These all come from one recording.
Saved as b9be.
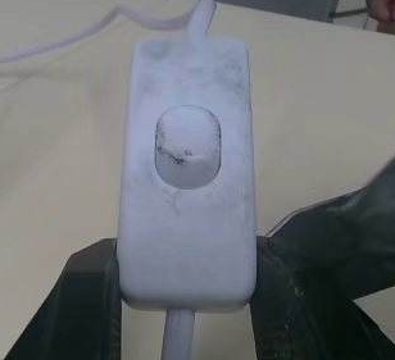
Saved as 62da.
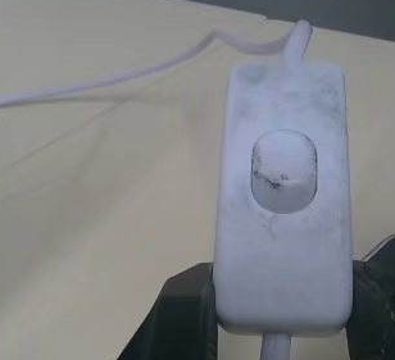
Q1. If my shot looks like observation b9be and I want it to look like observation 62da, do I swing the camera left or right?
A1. left

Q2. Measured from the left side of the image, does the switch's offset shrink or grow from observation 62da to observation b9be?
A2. shrink

